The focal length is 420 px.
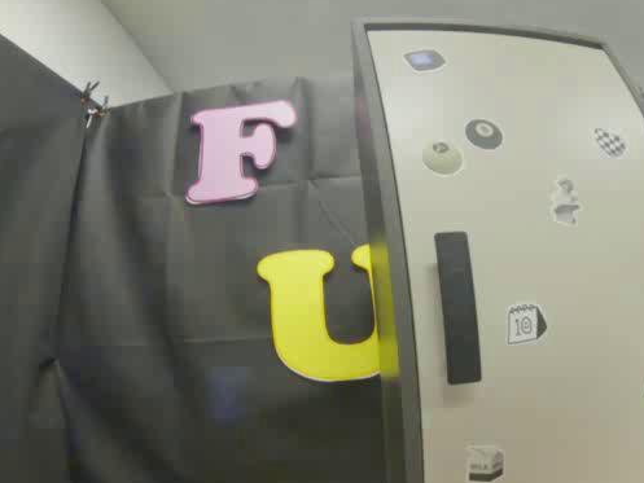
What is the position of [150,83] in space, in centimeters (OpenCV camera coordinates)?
(-109.0, -120.0, 235.5)

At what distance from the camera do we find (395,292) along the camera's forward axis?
0.397m

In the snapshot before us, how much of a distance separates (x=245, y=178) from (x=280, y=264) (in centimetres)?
30.0

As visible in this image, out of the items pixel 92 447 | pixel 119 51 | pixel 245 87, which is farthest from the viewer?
pixel 119 51

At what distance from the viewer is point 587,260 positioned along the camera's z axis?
1.249 ft

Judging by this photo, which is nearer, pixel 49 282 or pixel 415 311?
pixel 415 311

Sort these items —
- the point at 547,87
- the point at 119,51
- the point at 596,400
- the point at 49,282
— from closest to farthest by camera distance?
the point at 596,400 → the point at 547,87 → the point at 49,282 → the point at 119,51

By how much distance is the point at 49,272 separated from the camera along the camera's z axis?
873 millimetres

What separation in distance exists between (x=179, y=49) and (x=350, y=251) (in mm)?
2246

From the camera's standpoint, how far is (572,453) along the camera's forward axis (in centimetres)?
32.6

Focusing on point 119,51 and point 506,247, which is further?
point 119,51

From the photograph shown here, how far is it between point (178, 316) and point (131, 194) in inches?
16.17

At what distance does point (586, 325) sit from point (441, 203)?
0.214m

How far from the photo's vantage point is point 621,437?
0.324 meters

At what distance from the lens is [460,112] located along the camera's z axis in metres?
0.454

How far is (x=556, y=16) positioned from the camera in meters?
1.797

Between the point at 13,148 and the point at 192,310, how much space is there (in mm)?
675

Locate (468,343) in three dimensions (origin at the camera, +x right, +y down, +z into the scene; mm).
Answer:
(136, 104, 354)

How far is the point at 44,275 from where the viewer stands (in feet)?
2.796

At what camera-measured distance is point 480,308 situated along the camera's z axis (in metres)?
0.379

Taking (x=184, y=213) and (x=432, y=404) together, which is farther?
(x=184, y=213)

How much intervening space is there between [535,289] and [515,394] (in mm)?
123

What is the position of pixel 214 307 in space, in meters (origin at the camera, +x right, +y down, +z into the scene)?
(-0.241, 0.163, 0.891)
